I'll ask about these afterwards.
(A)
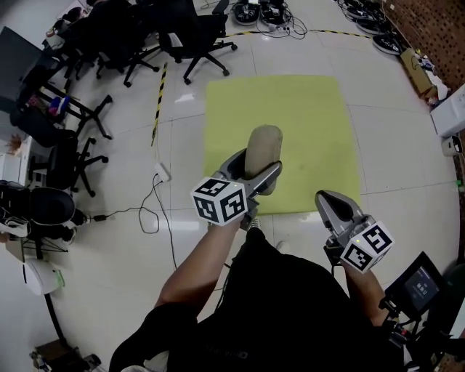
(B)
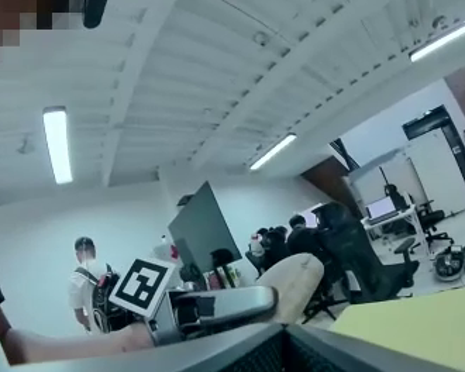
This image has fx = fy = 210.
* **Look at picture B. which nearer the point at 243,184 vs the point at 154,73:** The point at 154,73.
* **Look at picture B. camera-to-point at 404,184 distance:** 3.5 metres.
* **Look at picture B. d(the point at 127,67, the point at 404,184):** 4.9 metres.
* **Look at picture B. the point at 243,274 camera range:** 3.6 metres.
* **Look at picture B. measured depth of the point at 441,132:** 2.9 metres.
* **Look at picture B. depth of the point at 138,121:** 2.7 metres.
